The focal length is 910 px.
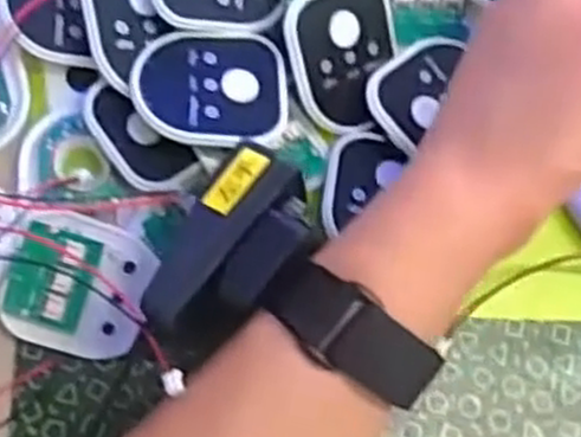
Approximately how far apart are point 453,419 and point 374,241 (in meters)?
0.097

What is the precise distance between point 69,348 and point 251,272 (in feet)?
0.276

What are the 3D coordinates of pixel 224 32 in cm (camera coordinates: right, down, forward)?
(-2.6, -7.1, 35.0)

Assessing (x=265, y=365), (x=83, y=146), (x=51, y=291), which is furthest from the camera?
(x=83, y=146)

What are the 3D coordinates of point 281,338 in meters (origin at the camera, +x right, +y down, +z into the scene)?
(-0.003, 0.037, 0.279)

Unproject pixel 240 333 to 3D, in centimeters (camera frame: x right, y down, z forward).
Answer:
(-1.6, 3.6, 28.6)

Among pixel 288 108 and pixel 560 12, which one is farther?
pixel 288 108

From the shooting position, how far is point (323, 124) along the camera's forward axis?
359 millimetres

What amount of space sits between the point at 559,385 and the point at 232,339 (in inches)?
5.58

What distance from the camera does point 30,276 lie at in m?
0.321

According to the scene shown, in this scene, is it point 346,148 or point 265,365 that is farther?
point 346,148

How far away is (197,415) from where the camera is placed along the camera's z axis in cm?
27.9

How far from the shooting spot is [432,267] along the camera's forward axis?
11.24 inches

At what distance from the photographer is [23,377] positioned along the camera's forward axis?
0.328 m

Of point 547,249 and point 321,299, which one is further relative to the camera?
point 547,249

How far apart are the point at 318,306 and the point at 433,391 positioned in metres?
0.092

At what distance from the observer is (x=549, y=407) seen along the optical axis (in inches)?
13.97

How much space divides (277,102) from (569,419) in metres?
0.163

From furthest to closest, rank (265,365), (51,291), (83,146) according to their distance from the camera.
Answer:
(83,146) → (51,291) → (265,365)

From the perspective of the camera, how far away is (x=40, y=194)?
33.5 centimetres

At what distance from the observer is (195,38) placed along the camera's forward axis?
0.348 metres

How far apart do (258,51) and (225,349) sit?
0.408ft

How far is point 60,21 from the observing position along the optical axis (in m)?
0.346
